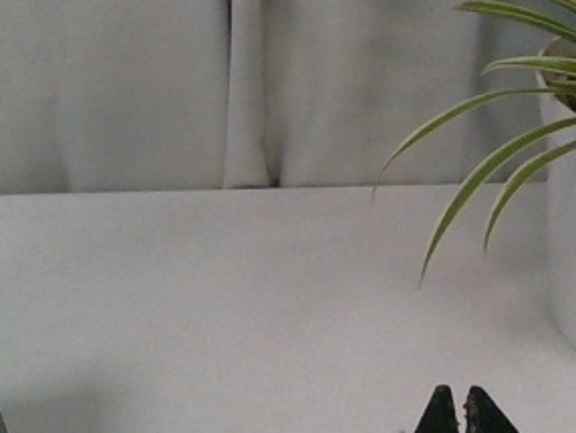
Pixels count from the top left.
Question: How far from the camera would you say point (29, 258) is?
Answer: 507 mm.

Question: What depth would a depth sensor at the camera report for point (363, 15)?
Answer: 483 mm.

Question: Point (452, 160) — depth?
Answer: 549 mm.

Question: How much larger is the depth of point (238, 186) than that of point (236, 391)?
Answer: 172 mm.

